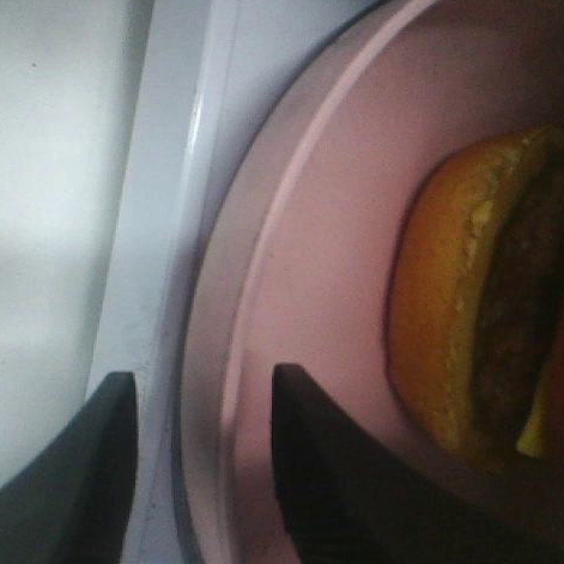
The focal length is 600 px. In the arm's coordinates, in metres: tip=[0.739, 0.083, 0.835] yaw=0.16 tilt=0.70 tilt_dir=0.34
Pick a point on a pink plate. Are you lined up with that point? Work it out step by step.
Pink plate: at (443, 70)
Going straight down, the gripper lands at: (199, 409)
Error right in the image ≈ 0.098 m
Error up in the image ≈ 0.069 m
Image right, in the arm's axes = (cos(yaw), sin(yaw)) = (cos(0.16), sin(0.16)) = (0.987, 0.159)
Image up, in the arm's axes = (-sin(yaw), cos(yaw)) = (-0.159, 0.987)
Move = error right × image right + error up × image up = 0.098 × (0.987, 0.159) + 0.069 × (-0.159, 0.987) = (0.086, 0.084) m
New position = tip + move = (0.739, 0.083) + (0.086, 0.084) = (0.825, 0.167) m
Length of the move = √(0.086² + 0.084²) = 0.120 m
Lined up (within 0.02 m)? 0.120 ≥ 0.02, so no
